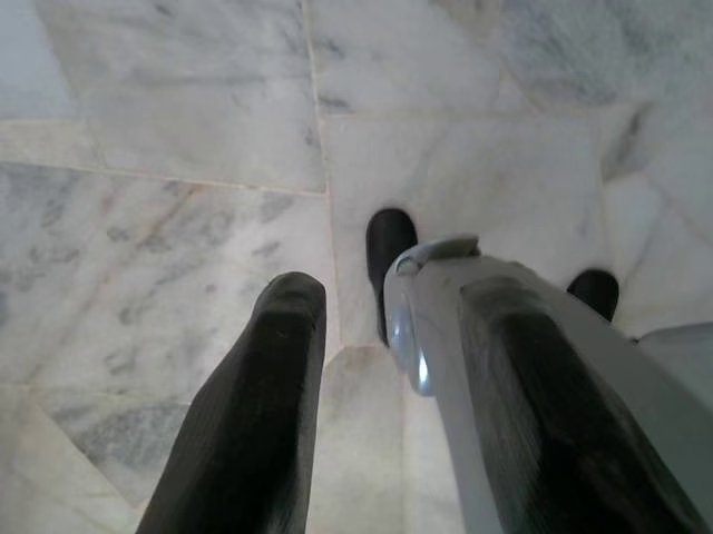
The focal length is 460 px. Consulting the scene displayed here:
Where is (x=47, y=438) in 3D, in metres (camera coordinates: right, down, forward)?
(-0.452, 0.248, 0.646)

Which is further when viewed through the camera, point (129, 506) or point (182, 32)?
point (129, 506)

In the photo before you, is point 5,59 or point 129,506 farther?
point 129,506

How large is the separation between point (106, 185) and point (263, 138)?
0.223m

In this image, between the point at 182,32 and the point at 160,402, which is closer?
the point at 182,32

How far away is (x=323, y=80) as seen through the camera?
0.590m

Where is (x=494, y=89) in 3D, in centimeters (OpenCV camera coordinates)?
(17.4, -23.4, 59.6)

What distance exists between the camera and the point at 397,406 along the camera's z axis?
641 mm

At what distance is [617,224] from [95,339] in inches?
29.23

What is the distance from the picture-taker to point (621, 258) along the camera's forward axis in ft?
2.041

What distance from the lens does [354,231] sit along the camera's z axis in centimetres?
61.3

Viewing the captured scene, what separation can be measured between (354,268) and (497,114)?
0.280 meters

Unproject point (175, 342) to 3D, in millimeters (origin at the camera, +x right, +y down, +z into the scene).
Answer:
(-263, 106, 634)

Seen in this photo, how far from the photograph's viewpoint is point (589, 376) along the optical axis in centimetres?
6.8

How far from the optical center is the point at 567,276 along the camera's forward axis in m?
0.623

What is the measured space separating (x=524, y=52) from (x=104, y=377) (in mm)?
728

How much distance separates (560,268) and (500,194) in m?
0.133

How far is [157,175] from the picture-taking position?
0.606 m

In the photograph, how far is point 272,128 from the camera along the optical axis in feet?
1.959

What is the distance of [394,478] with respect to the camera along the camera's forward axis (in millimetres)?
652

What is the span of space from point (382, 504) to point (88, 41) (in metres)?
0.750
